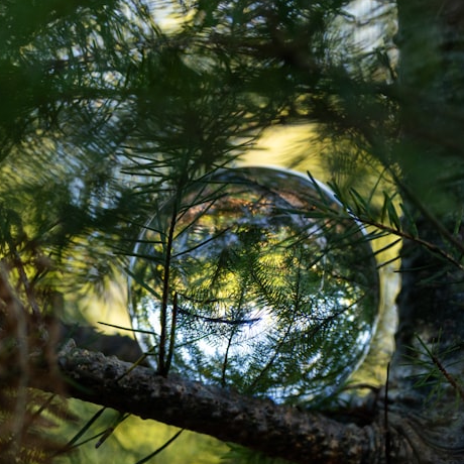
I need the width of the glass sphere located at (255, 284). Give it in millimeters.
About 81 mm
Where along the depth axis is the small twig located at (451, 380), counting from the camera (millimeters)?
About 432 mm
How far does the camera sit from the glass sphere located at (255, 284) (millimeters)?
About 425 mm
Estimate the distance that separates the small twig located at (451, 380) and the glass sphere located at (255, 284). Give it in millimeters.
About 70 mm
